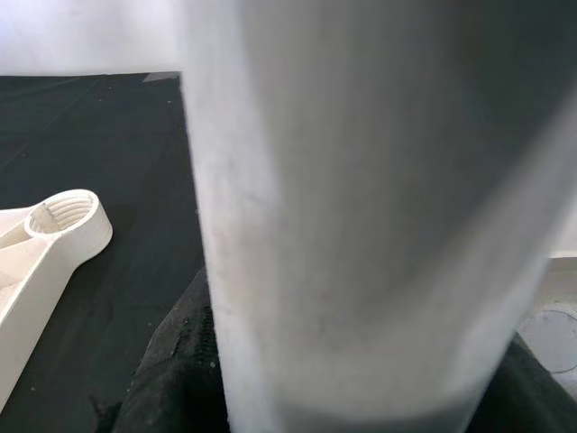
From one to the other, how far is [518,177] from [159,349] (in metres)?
0.06

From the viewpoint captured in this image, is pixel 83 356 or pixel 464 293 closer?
pixel 464 293

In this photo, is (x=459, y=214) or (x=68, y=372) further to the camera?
(x=68, y=372)

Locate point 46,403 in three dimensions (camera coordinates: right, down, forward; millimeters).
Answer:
(-177, 135, 263)

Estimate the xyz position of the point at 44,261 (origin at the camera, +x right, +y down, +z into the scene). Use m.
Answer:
(-0.217, 0.039, 0.320)

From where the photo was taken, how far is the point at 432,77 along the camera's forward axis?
4.2cm

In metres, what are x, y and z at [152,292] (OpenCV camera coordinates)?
(-0.123, 0.067, 0.325)

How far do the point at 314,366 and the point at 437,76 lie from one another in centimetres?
4.8

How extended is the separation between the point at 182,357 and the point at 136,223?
359 millimetres

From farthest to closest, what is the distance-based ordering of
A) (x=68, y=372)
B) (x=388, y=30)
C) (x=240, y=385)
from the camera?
(x=68, y=372)
(x=240, y=385)
(x=388, y=30)

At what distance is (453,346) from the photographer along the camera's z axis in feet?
0.20

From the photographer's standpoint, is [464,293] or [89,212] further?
[89,212]

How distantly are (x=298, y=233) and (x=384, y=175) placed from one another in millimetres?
14

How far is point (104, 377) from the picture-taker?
27.7 centimetres

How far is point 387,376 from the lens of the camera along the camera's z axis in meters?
0.06

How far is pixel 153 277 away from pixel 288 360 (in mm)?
304

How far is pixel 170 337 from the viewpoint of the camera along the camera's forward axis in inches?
2.58

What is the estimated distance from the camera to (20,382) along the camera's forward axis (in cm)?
27.5

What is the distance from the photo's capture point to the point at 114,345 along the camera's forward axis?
294 millimetres

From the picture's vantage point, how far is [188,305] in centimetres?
7.1

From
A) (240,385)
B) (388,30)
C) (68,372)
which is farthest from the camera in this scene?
(68,372)

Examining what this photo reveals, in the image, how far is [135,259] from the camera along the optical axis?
0.35 meters
